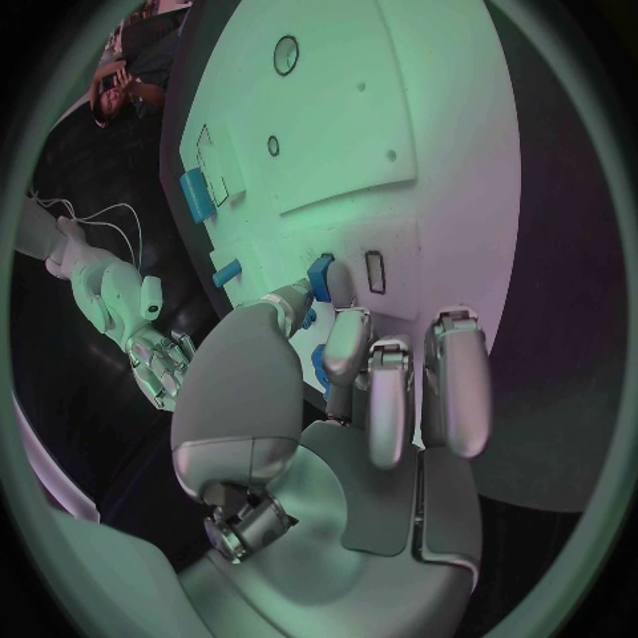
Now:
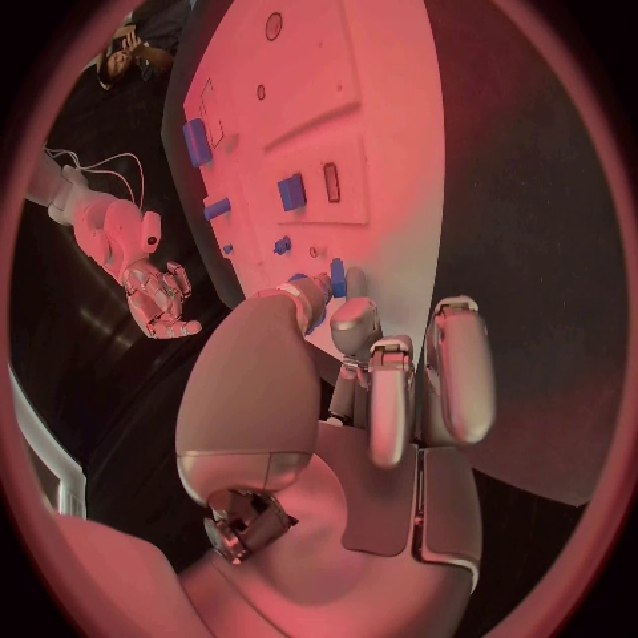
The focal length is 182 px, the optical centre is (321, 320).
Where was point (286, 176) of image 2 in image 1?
[313, 252]
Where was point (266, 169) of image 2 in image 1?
[285, 238]
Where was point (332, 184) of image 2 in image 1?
[376, 274]
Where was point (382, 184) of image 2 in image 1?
[436, 279]
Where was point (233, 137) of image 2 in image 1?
[240, 194]
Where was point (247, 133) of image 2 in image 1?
[258, 192]
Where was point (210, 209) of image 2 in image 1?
[220, 274]
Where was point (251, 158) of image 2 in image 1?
[265, 222]
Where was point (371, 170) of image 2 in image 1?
[425, 263]
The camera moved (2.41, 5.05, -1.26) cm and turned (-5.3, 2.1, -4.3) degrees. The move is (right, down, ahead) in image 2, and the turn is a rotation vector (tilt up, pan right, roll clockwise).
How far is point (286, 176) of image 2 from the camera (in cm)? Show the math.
Same point in image 1: (313, 252)
Lens distortion: too large to triangulate
Depth by eye ~ 14.3 cm
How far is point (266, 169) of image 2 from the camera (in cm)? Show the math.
Same point in image 1: (285, 238)
Lens distortion: too large to triangulate
Depth by eye ~ 15.8 cm
